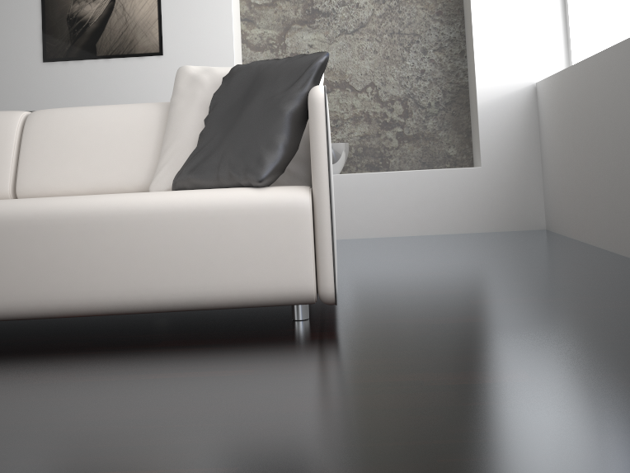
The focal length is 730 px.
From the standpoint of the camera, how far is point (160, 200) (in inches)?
78.9

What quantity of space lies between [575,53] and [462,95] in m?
0.74

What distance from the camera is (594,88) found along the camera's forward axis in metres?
3.17

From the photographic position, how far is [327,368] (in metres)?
1.61

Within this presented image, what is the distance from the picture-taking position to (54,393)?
155cm

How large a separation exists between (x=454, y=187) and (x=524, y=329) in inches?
99.8

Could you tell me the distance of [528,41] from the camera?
13.8ft

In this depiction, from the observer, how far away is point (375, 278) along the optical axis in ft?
9.19

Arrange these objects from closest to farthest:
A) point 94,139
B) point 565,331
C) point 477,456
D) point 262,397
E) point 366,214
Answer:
point 477,456 → point 262,397 → point 565,331 → point 94,139 → point 366,214

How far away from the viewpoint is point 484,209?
4.31 meters

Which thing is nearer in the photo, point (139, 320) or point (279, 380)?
point (279, 380)

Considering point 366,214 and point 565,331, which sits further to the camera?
point 366,214

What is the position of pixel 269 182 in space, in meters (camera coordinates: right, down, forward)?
(-0.13, -0.15, 2.04)

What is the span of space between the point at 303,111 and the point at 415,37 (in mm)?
2660

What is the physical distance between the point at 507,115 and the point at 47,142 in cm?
270

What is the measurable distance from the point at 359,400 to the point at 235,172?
0.94 meters

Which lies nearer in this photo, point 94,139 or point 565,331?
point 565,331

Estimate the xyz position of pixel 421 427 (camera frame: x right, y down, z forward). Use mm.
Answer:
(173, 303, 1228)

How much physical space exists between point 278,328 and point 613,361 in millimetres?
866

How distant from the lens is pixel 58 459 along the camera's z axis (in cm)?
119

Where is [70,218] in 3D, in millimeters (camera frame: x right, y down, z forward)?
(-663, -52, 2002)

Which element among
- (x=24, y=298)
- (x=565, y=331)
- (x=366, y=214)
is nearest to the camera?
(x=565, y=331)

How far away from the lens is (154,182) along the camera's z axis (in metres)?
2.47
